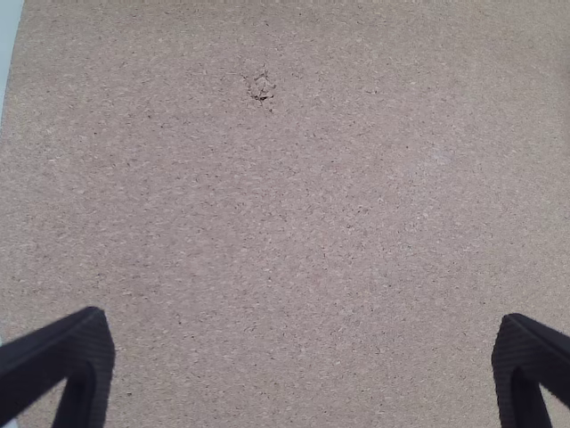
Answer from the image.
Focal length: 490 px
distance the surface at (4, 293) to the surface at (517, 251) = 25 cm
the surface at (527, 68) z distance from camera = 25 cm
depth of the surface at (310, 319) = 21 cm
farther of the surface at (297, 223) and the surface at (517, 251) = The surface at (517, 251)
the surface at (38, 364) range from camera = 7 cm
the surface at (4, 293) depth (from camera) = 17 cm
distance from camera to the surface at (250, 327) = 20 cm
